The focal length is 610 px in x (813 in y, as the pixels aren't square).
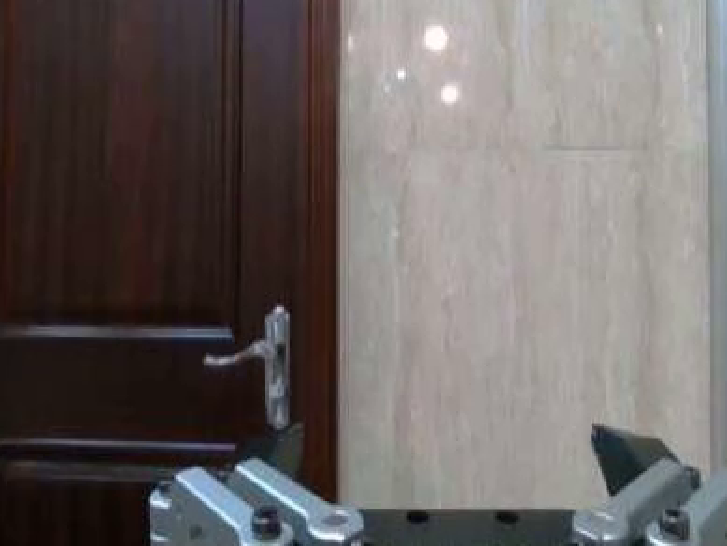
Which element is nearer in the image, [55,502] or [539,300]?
[539,300]

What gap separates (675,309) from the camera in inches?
31.37

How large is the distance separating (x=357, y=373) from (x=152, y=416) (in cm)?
37.6

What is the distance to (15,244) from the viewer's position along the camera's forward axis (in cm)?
107.0

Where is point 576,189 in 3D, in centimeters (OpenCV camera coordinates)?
(30.1, -8.8, 82.2)

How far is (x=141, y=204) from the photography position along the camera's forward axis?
1.034 m

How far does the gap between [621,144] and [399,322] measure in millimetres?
366

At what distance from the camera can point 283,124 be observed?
0.996m

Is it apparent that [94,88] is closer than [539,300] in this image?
No

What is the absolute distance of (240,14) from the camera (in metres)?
1.013

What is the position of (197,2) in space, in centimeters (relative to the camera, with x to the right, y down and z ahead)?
(-27.8, -34.2, 102.6)

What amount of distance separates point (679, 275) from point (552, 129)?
0.232m

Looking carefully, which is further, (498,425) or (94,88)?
(94,88)

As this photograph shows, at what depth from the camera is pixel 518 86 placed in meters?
0.837

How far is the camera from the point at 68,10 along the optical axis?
3.491ft

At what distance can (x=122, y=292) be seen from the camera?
1037 mm

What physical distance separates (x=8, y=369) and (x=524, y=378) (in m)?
0.851

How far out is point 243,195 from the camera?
1.005 meters

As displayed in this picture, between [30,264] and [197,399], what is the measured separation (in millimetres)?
338

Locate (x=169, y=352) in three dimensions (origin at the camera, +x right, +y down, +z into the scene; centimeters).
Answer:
(-31.5, 9.6, 102.0)

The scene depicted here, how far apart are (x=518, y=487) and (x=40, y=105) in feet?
3.002
